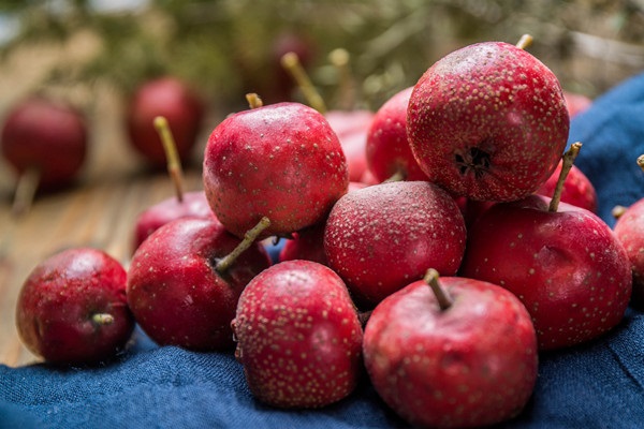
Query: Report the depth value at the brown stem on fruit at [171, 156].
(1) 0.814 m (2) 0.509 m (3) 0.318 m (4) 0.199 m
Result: 4
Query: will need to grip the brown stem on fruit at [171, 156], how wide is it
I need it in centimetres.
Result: 0.2 cm
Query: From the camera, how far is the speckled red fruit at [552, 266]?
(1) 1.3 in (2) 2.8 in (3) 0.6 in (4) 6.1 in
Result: 4
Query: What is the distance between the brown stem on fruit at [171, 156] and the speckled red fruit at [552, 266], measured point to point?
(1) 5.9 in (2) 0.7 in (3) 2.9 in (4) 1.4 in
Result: 3
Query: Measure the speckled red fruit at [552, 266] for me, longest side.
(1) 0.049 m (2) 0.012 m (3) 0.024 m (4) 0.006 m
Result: 3
